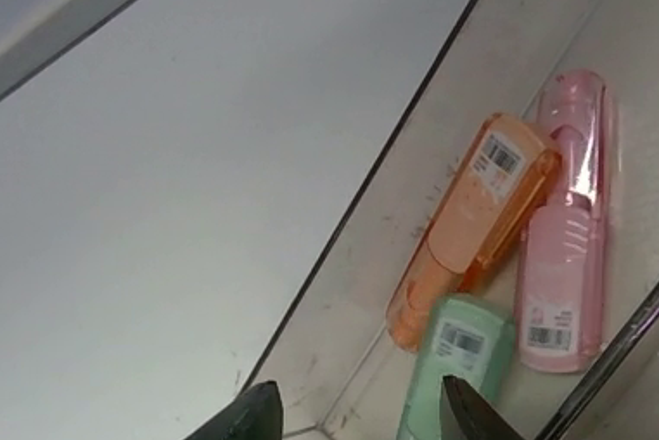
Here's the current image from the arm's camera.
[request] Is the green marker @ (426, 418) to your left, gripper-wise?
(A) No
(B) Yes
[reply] (A)
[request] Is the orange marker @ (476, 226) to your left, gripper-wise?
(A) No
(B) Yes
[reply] (A)
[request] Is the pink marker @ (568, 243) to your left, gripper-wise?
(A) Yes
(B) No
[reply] (B)
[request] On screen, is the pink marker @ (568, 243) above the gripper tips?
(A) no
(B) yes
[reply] (B)
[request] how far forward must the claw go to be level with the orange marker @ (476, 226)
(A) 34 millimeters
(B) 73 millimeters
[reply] (B)
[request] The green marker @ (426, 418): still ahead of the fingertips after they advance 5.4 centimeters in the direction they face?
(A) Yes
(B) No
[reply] (B)
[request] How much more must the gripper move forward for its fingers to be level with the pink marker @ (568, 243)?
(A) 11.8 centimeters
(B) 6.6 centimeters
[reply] (B)
